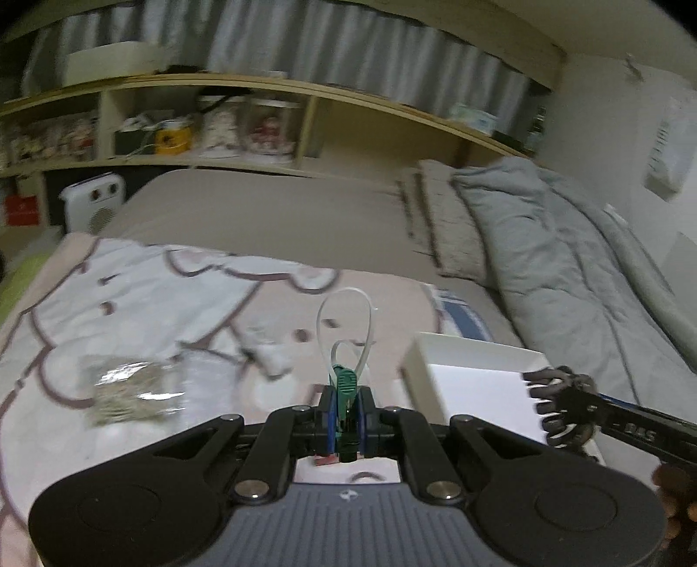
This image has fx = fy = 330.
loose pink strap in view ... No
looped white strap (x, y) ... x=344, y=349
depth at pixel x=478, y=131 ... 90.2 cm
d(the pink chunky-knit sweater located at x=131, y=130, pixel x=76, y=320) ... Can't see any pink chunky-knit sweater
